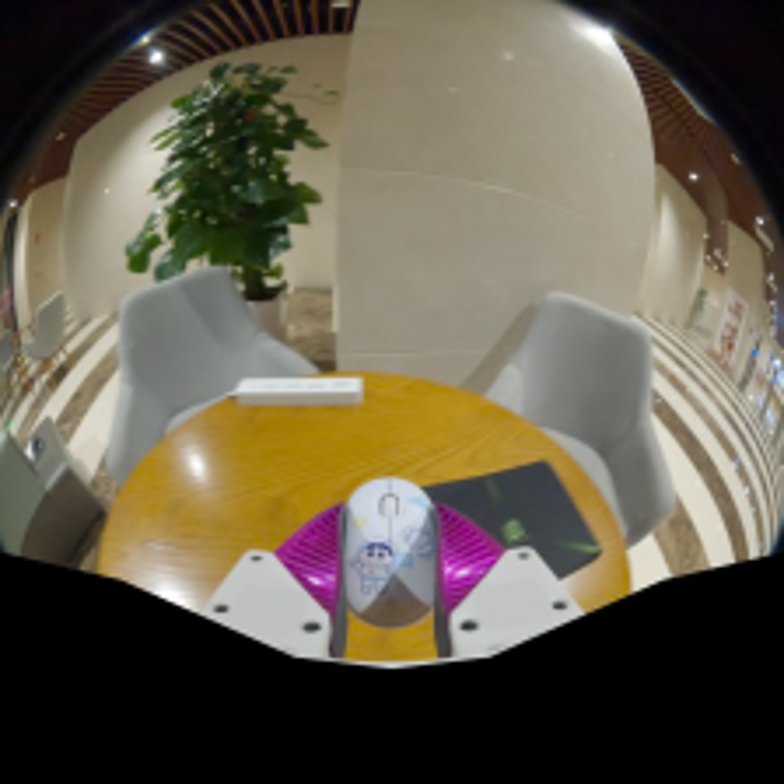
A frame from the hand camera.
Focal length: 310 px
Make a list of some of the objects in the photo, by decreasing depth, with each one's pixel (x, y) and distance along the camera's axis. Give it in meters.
gray chair: [579, 372]; 0.902 m
gray chair: [187, 341]; 0.899 m
white power strip: [253, 390]; 0.521 m
black mouse pad: [526, 505]; 0.389 m

